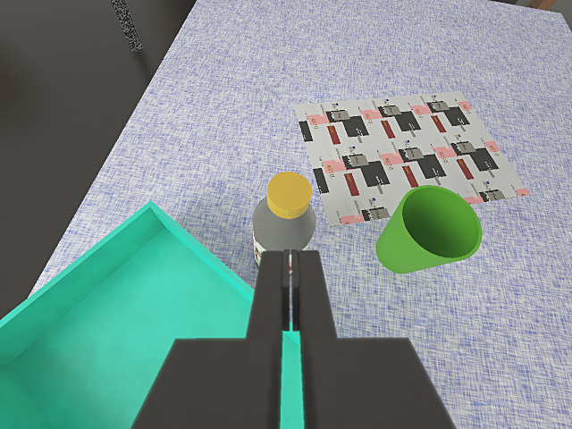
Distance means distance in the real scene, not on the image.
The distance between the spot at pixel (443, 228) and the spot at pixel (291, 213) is 8 in.
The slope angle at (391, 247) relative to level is 82°.
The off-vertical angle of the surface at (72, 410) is 90°.
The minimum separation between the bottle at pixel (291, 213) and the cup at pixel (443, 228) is 3 in.
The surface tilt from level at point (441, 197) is 82°.
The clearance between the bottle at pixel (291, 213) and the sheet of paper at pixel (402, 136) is 2 in.
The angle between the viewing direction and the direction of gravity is 27°.
